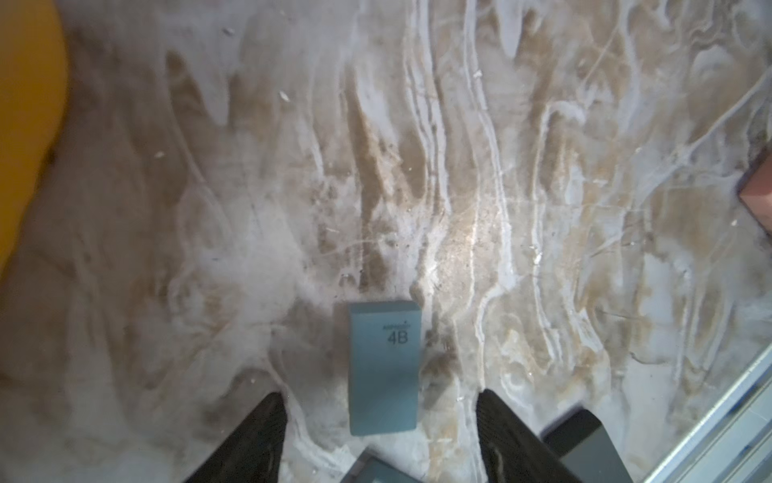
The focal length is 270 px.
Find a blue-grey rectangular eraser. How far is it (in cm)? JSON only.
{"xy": [384, 361], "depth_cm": 9.3}
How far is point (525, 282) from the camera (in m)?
0.106
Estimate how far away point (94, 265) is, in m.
0.083
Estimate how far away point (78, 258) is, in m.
0.082
